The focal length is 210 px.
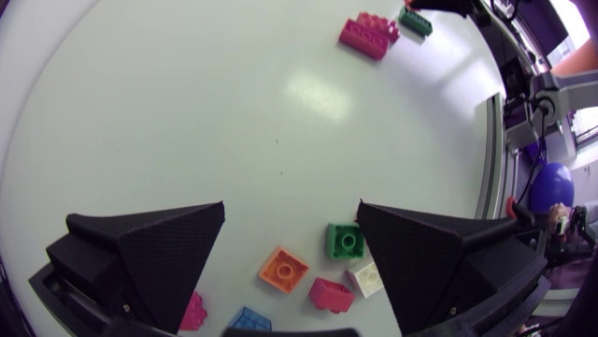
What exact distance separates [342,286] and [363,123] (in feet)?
0.562

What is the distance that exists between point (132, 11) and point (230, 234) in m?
0.404

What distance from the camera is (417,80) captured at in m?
0.253

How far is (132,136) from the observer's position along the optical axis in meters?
0.190

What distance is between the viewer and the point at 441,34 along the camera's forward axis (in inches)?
11.95

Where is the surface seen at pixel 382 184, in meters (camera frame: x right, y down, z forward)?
(0.100, 0.035, 0.209)

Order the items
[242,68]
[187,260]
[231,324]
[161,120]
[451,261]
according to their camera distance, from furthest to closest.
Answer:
[242,68], [161,120], [231,324], [187,260], [451,261]

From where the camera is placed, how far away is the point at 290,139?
0.685 ft

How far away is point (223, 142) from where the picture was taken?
0.658 feet

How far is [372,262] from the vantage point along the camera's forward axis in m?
0.169

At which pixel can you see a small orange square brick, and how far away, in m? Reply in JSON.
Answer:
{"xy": [284, 270], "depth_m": 0.161}

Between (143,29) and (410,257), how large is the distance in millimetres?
388

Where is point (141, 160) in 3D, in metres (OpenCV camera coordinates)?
(-0.156, 0.009, 0.186)

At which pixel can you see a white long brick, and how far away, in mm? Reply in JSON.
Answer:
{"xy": [367, 279], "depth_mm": 162}

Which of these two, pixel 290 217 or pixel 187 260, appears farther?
pixel 290 217

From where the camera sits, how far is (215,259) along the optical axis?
0.566 feet

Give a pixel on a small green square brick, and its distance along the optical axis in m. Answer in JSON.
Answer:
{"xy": [345, 241], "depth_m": 0.176}

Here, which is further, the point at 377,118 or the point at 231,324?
the point at 377,118

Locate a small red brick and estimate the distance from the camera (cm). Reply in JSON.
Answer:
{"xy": [331, 294], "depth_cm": 14.7}

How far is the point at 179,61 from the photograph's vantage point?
0.717 feet

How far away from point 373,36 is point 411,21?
127 mm
